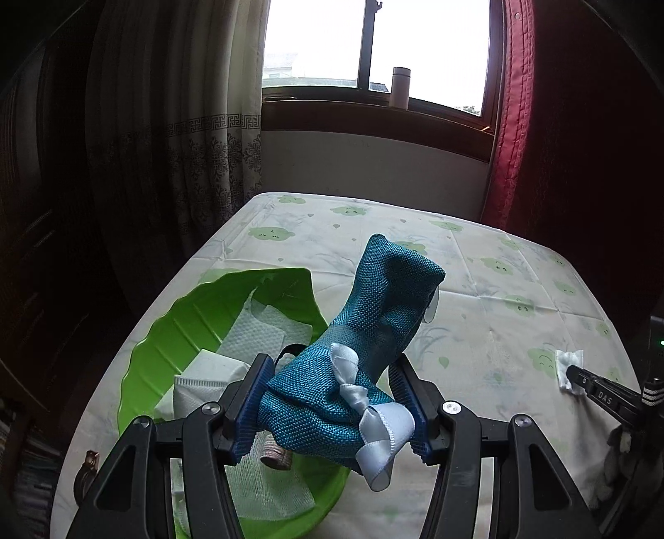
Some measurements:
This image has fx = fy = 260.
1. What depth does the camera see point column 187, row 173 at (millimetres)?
706 mm
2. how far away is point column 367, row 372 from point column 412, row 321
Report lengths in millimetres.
31 mm
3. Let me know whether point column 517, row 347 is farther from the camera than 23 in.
no
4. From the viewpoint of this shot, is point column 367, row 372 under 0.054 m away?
no
